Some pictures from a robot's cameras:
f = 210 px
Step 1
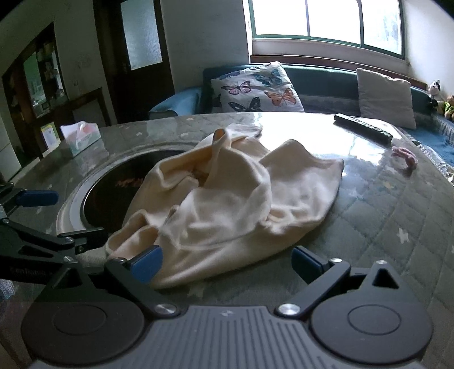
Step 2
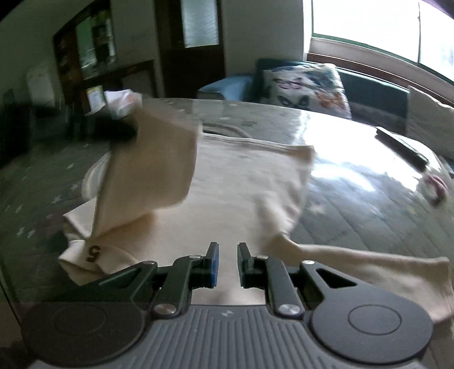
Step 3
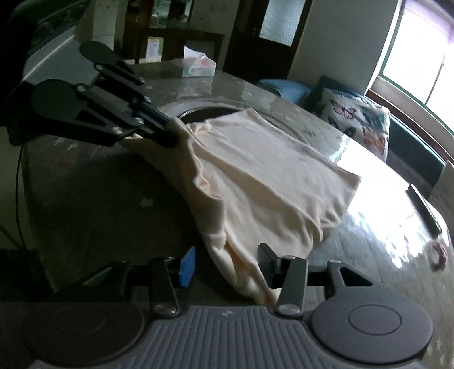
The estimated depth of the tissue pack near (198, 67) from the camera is 0.573 meters.
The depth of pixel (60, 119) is 0.109 meters.
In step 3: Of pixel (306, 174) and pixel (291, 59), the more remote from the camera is pixel (291, 59).
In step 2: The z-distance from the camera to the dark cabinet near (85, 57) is 2.894 meters.
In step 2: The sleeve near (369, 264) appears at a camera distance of 0.177 meters.
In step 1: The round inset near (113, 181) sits 0.362 meters from the camera.
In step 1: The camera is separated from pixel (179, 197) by 0.254 meters.
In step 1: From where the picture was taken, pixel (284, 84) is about 1.420 meters away.
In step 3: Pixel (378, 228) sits 0.278 meters from the camera.
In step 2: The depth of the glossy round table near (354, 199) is 0.254 meters.
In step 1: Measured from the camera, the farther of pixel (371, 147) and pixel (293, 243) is pixel (371, 147).
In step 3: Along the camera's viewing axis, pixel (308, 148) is 0.386 meters out.
